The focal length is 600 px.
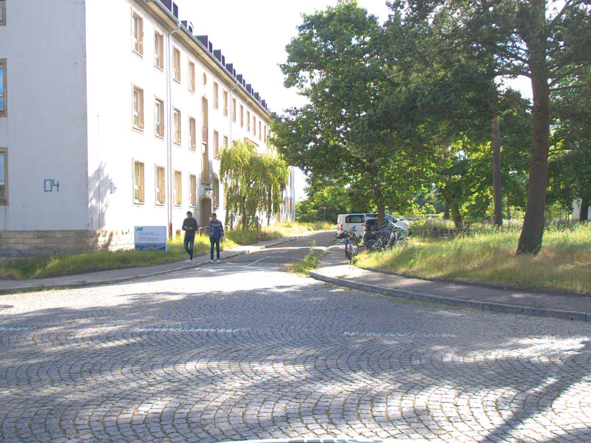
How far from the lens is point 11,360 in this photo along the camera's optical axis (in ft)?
21.8

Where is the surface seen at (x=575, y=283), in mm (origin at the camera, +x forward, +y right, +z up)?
(11617, 5492, -1158)

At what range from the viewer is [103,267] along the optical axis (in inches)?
807

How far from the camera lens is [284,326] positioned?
8435mm

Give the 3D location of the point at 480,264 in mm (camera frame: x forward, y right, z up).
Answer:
(15810, 4912, -1103)

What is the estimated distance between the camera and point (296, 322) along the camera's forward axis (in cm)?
893

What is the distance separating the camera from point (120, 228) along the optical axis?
1066 inches

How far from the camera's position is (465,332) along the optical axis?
7999 millimetres

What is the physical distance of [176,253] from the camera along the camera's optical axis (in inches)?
955

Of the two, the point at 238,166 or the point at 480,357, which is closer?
the point at 480,357

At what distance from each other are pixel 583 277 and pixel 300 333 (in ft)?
22.9

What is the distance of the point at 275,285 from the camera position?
14091 millimetres

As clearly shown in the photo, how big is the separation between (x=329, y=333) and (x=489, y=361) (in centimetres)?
226

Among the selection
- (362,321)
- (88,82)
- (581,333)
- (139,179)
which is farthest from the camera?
(139,179)

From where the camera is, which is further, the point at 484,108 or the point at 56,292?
the point at 484,108

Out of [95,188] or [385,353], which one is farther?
[95,188]

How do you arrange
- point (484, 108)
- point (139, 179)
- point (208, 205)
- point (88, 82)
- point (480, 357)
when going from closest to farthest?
point (480, 357)
point (484, 108)
point (88, 82)
point (139, 179)
point (208, 205)

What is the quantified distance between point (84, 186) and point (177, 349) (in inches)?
736

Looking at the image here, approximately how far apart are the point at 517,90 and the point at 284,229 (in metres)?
44.1

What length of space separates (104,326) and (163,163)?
82.0 ft

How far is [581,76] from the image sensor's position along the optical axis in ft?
61.2

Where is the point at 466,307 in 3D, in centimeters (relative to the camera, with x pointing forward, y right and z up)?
(1085, 312, -149)

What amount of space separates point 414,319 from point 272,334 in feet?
8.23
